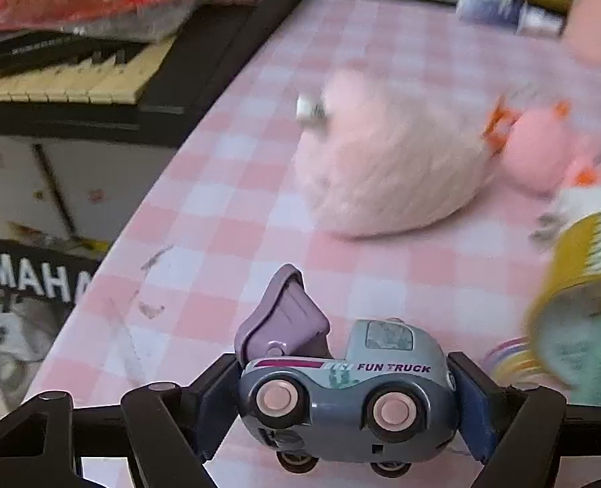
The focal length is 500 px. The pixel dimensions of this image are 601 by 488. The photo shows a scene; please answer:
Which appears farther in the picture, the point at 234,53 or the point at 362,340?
the point at 234,53

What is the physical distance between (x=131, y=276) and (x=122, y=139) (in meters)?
0.17

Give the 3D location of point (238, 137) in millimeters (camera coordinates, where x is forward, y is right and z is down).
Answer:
(334, -42, -72)

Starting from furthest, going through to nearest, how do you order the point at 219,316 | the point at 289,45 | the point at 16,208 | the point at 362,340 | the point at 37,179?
the point at 16,208
the point at 37,179
the point at 289,45
the point at 219,316
the point at 362,340

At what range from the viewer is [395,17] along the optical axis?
486mm

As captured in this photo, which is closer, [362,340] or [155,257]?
[362,340]

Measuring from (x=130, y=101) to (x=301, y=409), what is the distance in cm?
31.1

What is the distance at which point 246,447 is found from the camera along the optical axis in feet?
0.62

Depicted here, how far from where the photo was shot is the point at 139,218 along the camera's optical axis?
0.923 ft

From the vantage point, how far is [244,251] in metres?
0.26

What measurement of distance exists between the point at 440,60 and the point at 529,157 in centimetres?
18.5

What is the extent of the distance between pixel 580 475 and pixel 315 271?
15.8 centimetres

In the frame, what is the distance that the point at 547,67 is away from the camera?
16.49 inches

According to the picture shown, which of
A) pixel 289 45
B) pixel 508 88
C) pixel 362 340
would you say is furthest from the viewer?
pixel 289 45

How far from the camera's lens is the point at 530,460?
0.07 m

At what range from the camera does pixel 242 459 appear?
18.6 centimetres

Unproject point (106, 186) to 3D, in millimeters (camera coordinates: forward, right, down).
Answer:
(1000, -408, -119)

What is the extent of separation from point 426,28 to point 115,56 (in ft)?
0.99

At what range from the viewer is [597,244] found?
6.61 inches

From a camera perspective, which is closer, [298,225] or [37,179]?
[298,225]

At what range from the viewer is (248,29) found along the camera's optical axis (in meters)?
0.41

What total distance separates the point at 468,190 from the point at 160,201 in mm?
175

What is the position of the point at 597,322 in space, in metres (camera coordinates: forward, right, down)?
(0.202, 0.136, 0.037)
